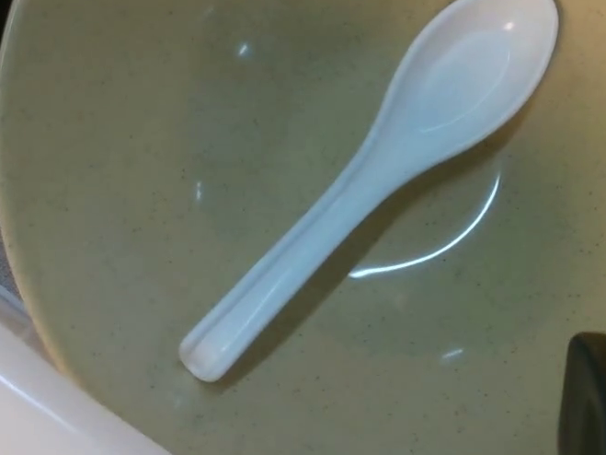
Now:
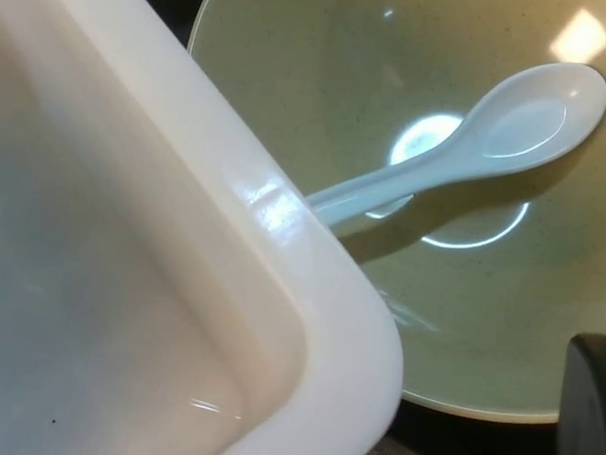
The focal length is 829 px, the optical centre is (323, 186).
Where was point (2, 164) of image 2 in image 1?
out of view
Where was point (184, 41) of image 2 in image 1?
[15, 67]
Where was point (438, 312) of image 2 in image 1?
[409, 346]
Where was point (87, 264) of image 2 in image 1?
hidden
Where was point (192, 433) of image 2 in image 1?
out of view
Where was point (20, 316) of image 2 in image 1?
out of view
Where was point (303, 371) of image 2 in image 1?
out of view
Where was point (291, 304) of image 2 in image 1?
out of view
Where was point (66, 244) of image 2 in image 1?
out of view
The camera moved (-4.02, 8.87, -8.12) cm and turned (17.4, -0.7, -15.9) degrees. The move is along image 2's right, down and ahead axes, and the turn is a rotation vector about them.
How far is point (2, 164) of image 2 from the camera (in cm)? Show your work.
Same point in image 1: out of view, so can't triangulate
Estimated depth: about 36.7 cm
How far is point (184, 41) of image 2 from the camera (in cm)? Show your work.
Same point in image 1: (15, 67)
Lens distortion: small
Corrected for the turn = (15, 67) rotated by (-17.4, 0.7, 15.9) degrees = (39, 240)
Parallax in y = 240 - 41 = 199 px
Pixels from centre = 240 - 186 = 54 px
Depth = (focal length * move down - pixels from centre * move ahead) / parallax = (829 * 8.87 - 54 * (-8.12)) / 199 = (7353.23 - (-438.48)) / 199 = 7791.71 / 199 = 39.2 cm
